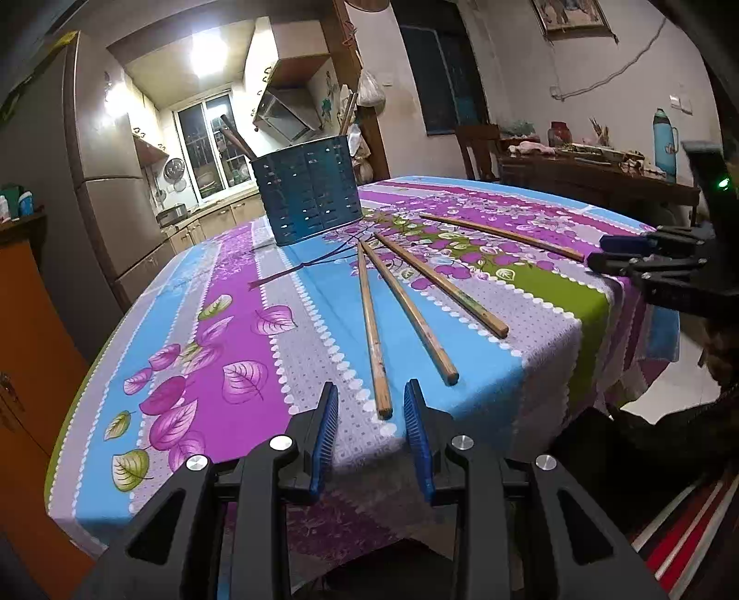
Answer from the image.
Question: Is the spot at <155, 232> nearer than 2.5 m to the camera or not? (Y/N)
Answer: Y

Question: How far is the flowered tablecloth at pixel <240, 323> from me, looking through this camera?
Answer: 0.235 m

Question: How far does the camera sit from the spot at <525, 128>?
Answer: 1.618 m

Question: Find the distance between the spot at <439, 417> and the camera.
Answer: 0.092 m

Question: distance the flowered tablecloth at pixel <240, 323> and the spot at <197, 136>
Answer: 3.826 m

Question: distance the spot at <525, 128> and the spot at <155, 232>
Answer: 2.532 m

Question: what depth is the spot at <312, 347> at
Answer: 0.186 m

